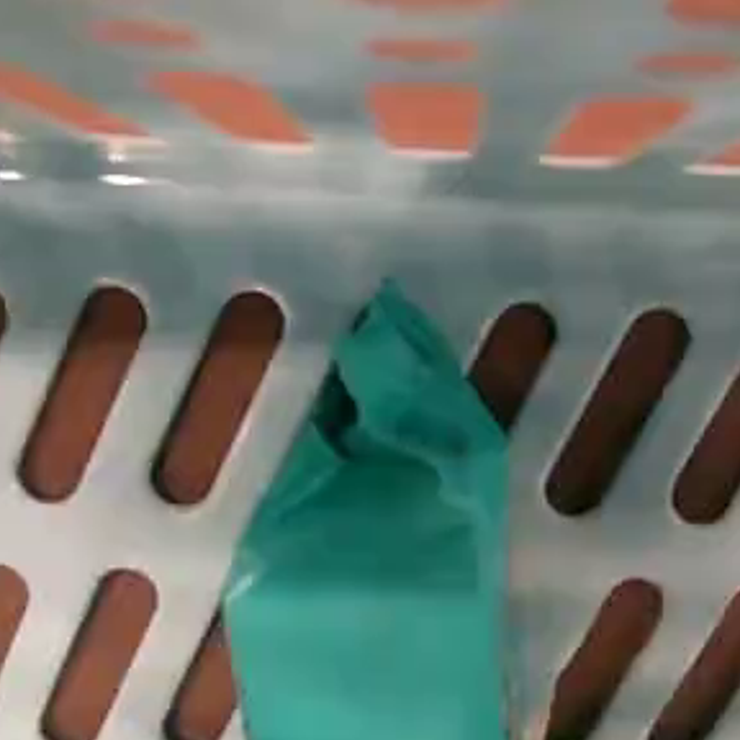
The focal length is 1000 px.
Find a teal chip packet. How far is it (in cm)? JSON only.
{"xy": [366, 587], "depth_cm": 12.3}
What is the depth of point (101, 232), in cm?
15.4
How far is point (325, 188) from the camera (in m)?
0.153
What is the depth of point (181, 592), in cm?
17.1
